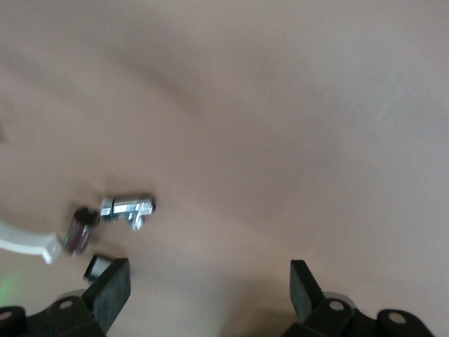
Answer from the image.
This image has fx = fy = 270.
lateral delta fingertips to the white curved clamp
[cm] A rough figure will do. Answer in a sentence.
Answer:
The lateral shift required before the jaws line up with the white curved clamp is 26 centimetres left.
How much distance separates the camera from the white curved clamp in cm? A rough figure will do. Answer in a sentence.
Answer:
The distance from the camera to the white curved clamp is 34 centimetres.
